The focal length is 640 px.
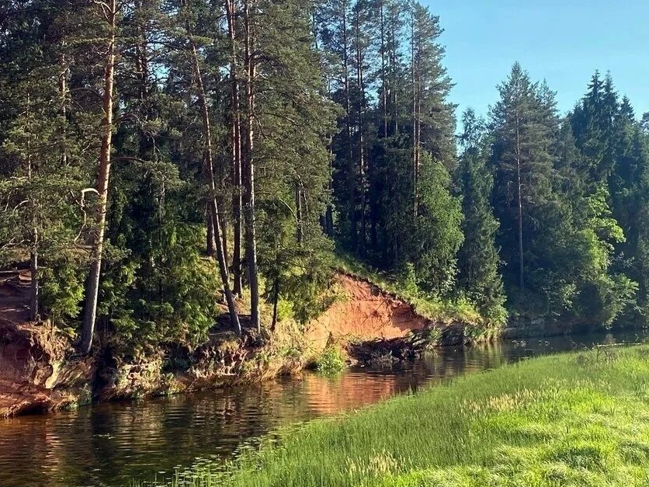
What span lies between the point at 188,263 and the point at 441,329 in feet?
73.9

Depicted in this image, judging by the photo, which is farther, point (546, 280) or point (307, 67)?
point (546, 280)

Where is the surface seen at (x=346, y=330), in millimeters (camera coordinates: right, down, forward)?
(1430, 5536, 40528)

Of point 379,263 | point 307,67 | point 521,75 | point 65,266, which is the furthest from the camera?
point 521,75

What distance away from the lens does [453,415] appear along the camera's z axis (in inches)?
602

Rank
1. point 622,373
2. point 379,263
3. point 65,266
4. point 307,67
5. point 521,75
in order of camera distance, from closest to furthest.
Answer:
point 622,373
point 65,266
point 307,67
point 379,263
point 521,75

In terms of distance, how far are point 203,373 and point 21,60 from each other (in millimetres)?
15727

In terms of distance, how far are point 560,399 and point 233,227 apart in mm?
25202

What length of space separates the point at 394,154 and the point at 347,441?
39.8 m

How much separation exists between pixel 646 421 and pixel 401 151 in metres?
40.1

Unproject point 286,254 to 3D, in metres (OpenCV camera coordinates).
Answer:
(-1.91, 0.56, 32.95)

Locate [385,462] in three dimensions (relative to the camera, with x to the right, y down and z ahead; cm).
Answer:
(109, 392, 1131)

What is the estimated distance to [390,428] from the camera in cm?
1490

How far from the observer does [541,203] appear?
207 ft

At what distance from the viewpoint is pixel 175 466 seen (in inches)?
599

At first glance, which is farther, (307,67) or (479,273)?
(479,273)

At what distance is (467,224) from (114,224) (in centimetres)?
3413

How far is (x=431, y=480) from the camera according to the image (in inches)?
381

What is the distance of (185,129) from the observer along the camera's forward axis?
33.9 m

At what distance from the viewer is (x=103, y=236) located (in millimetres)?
28232

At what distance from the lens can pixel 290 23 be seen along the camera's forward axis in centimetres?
3463

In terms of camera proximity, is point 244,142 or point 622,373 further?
point 244,142

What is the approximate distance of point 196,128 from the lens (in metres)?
34.5
